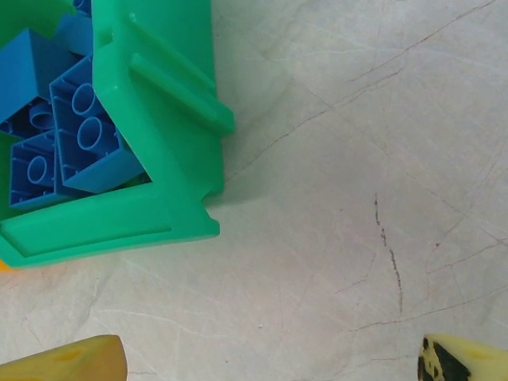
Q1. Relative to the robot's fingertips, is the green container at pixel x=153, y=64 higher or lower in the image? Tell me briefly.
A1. In the image, the green container at pixel x=153, y=64 appears higher than the robot's fingertips.

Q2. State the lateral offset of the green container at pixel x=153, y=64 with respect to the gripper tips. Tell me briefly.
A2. 38 millimetres to the left, roughly.

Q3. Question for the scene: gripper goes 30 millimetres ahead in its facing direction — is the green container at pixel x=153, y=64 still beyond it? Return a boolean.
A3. True

